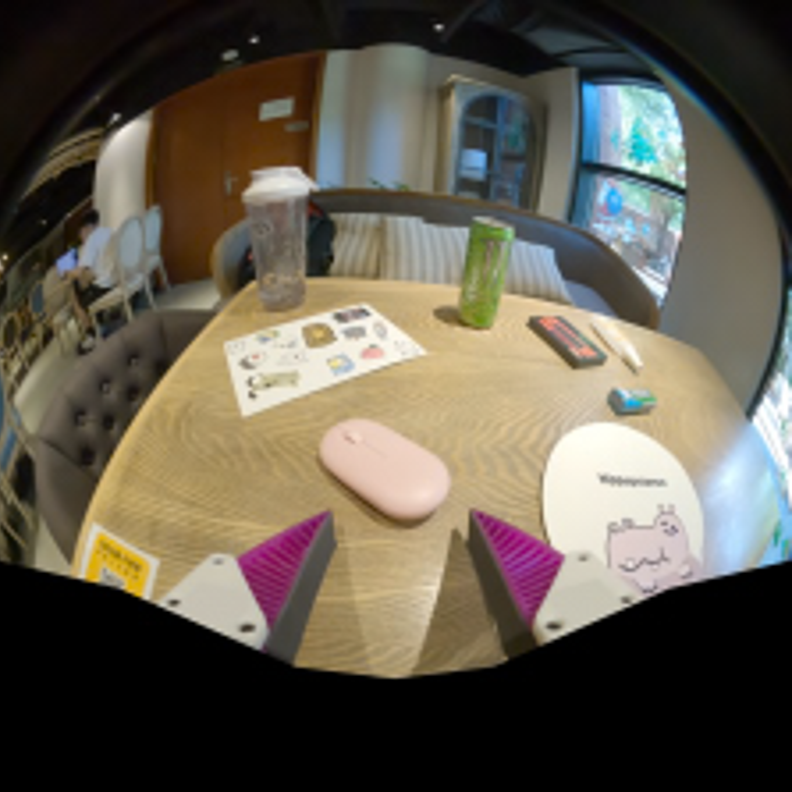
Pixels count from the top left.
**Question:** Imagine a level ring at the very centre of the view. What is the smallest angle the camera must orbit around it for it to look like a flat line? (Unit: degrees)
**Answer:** 42

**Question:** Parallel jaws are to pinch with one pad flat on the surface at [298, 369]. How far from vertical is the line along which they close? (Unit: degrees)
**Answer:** 1

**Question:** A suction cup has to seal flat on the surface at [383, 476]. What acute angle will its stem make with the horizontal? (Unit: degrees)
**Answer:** 87

